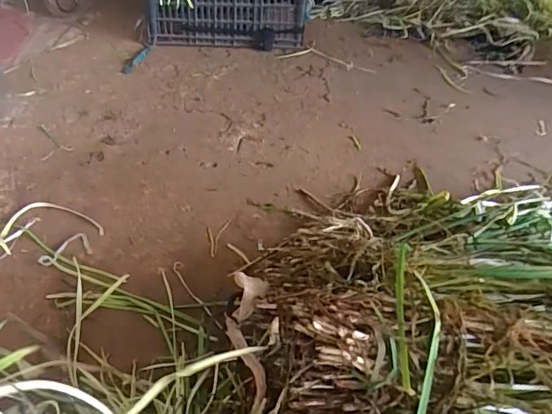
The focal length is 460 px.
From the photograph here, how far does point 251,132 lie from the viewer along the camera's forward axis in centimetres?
109.3

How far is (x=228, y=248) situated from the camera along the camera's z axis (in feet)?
2.657

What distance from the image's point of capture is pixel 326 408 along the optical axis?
0.491 meters

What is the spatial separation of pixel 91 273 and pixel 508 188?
2.674 ft

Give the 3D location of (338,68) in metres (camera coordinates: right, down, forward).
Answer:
(0.173, -0.403, 1.379)

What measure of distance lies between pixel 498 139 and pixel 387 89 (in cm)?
30.2

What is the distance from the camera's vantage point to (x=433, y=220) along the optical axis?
2.392ft

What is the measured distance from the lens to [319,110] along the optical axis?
1.197 metres

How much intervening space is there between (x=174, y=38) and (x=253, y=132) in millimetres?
569

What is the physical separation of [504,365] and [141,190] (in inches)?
26.78

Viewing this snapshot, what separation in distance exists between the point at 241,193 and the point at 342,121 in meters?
0.368

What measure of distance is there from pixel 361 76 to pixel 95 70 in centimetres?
76.8

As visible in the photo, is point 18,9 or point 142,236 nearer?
point 142,236

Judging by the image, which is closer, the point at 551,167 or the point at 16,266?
the point at 16,266

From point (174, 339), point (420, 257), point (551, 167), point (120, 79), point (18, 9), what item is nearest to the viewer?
point (420, 257)

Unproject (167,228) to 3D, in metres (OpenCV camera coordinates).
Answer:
(-0.203, 0.039, 0.835)

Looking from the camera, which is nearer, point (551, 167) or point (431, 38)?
point (551, 167)

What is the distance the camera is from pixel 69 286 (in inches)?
28.26

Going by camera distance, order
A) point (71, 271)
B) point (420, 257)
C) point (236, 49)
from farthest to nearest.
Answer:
point (236, 49) > point (71, 271) > point (420, 257)

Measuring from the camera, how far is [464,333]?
1.628 ft

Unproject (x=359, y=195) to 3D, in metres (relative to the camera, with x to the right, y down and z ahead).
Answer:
(0.158, -0.023, 0.936)

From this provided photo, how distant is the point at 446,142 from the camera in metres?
1.107

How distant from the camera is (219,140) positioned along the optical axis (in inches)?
41.62
